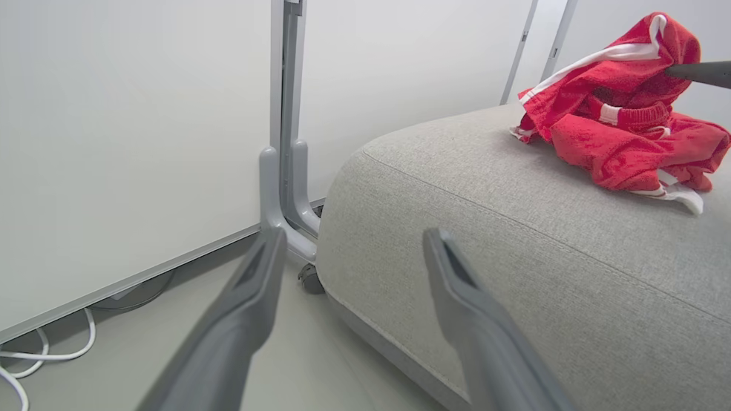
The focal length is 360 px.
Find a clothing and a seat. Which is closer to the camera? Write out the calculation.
Clothing: pixel (623, 121), depth: about 37.8 cm
Seat: pixel (559, 290), depth: about 32.2 cm
Depths: 32.2 < 37.8
Answer: seat
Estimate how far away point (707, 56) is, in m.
1.000
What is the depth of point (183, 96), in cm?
52.8
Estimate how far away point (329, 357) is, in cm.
59.5
